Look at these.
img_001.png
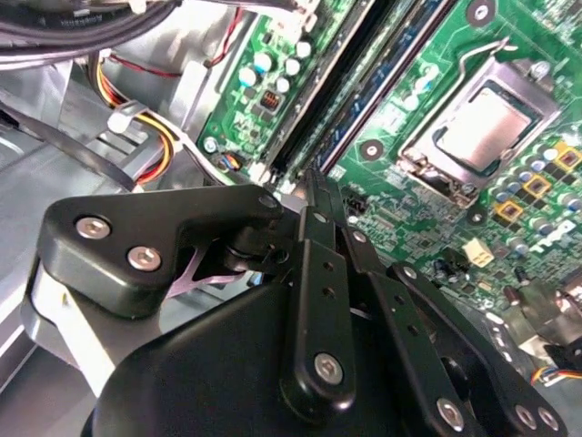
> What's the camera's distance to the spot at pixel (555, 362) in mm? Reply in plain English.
Relative to the camera, the spot at pixel (555, 362) sits at a depth of 203 mm.
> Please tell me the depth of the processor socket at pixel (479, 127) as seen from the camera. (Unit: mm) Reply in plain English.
From the lens, the processor socket at pixel (479, 127) is about 173 mm away.
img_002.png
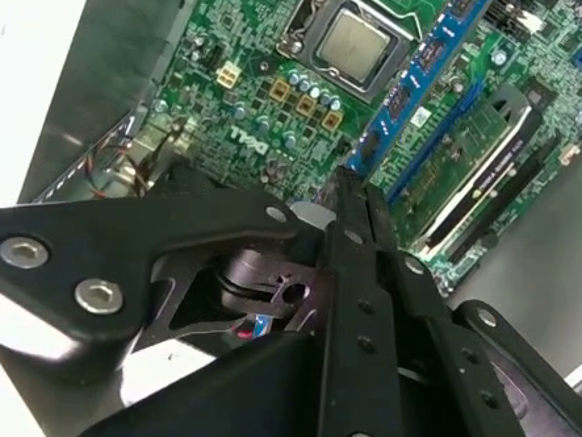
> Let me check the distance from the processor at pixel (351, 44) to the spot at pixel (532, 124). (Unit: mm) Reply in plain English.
The 3D distance between the processor at pixel (351, 44) and the spot at pixel (532, 124) comes to 110 mm.
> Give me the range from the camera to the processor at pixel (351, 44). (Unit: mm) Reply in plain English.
Measured from the camera, the processor at pixel (351, 44) is 298 mm away.
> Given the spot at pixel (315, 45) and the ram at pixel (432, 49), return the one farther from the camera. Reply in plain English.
Between the spot at pixel (315, 45) and the ram at pixel (432, 49), the greater distance from the camera belongs to the spot at pixel (315, 45).
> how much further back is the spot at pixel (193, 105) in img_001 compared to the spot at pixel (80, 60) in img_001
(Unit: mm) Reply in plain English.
The depth gap between the spot at pixel (80, 60) in img_001 and the farther spot at pixel (193, 105) in img_001 is 47 mm.
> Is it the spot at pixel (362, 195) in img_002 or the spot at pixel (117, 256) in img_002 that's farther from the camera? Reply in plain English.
Measured from the camera, the farther of the spot at pixel (362, 195) in img_002 and the spot at pixel (117, 256) in img_002 is the spot at pixel (362, 195) in img_002.
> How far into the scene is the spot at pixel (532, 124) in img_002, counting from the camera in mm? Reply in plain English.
The camera's distance to the spot at pixel (532, 124) in img_002 comes out to 248 mm.
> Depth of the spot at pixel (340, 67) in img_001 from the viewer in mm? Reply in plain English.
The spot at pixel (340, 67) in img_001 appears at a camera distance of 162 mm.
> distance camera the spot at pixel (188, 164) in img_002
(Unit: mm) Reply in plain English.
Along the camera's viewing axis, the spot at pixel (188, 164) in img_002 is 291 mm out.
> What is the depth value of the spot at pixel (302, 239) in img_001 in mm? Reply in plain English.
The camera sees the spot at pixel (302, 239) in img_001 at a depth of 109 mm.
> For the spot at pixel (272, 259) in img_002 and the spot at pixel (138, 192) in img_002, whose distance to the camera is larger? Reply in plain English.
Between the spot at pixel (272, 259) in img_002 and the spot at pixel (138, 192) in img_002, the object deeper in the scene is the spot at pixel (138, 192) in img_002.
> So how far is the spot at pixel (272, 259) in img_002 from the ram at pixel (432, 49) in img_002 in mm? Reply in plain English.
The distance separating the spot at pixel (272, 259) in img_002 and the ram at pixel (432, 49) in img_002 is roughly 105 mm.
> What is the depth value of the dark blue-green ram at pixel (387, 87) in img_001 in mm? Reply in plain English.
From where the picture was taken, the dark blue-green ram at pixel (387, 87) in img_001 is about 163 mm away.
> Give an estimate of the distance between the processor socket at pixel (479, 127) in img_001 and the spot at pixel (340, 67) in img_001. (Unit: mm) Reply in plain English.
The spot at pixel (340, 67) in img_001 lies at a distance from the processor socket at pixel (479, 127) in img_001 of about 73 mm.
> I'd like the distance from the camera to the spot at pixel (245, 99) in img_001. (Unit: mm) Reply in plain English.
The image puts the spot at pixel (245, 99) in img_001 at a depth of 179 mm.
